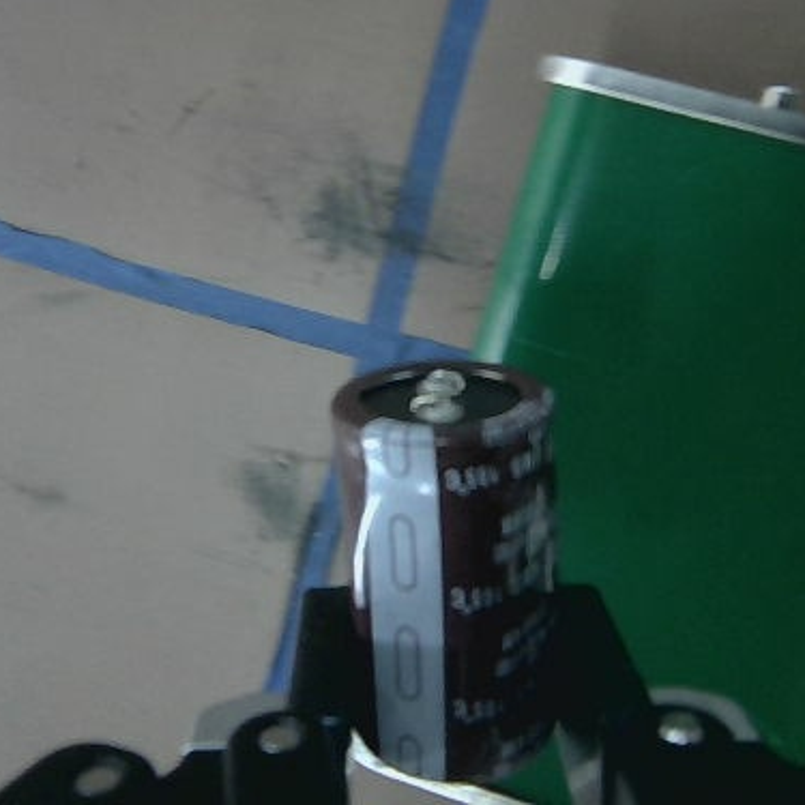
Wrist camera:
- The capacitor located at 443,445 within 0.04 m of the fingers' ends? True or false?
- false
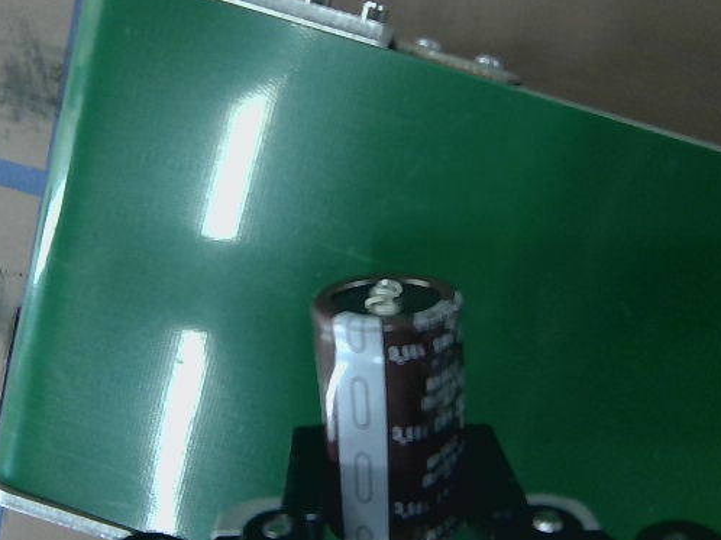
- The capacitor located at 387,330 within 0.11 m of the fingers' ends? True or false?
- true
